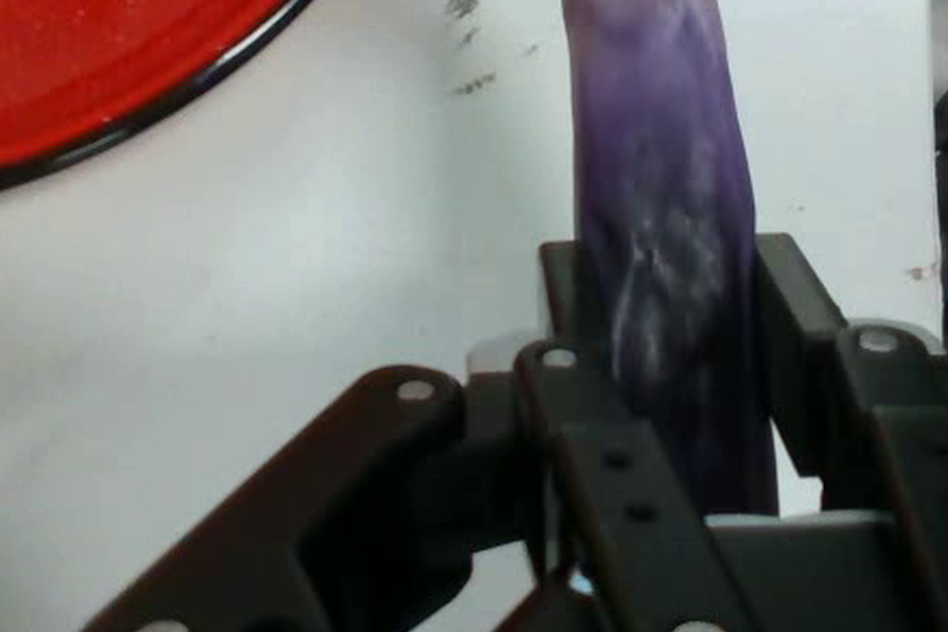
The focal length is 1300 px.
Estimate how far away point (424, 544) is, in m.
0.144
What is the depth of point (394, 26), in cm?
29.6
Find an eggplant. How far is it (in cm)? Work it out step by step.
Pixel: (654, 185)
Endpoints: (573, 169), (745, 155)
Size in pixels = sqrt((745 - 573)**2 + (169 - 155)**2) = 173 px
True size ~ 2.5 cm
Depth = focal length * true size / size in pixels = 1300 * 2.5 / 173 = 18.8 cm
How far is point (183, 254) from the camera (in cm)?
27.9
